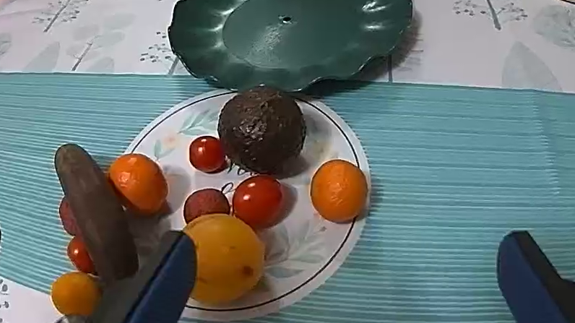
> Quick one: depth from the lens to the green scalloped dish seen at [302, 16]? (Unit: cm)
Close to 44 cm.
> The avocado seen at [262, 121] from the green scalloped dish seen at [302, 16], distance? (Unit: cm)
Just about 19 cm.
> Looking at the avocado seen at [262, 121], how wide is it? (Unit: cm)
Probably around 6 cm.
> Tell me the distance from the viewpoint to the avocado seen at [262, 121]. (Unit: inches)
11 in, roughly.
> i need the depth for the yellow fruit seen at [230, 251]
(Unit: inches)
About 9 in.
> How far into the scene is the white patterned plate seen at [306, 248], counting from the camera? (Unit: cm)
Depth: 28 cm.
